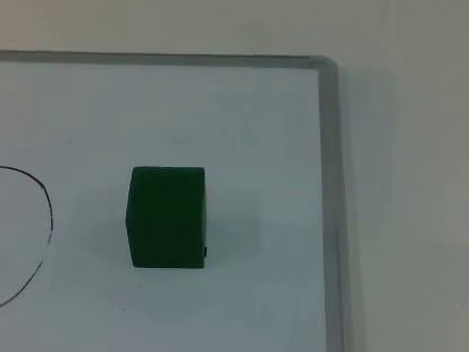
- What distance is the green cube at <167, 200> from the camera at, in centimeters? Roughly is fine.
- 44 centimeters.
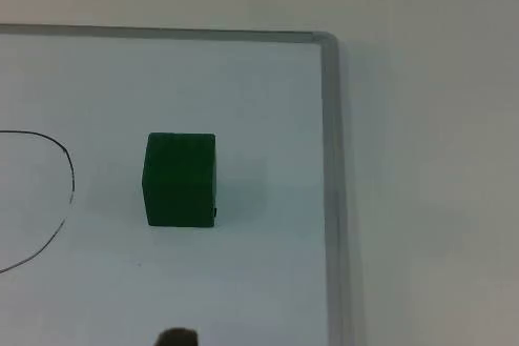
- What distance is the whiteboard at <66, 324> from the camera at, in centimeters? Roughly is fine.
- 42 centimeters.
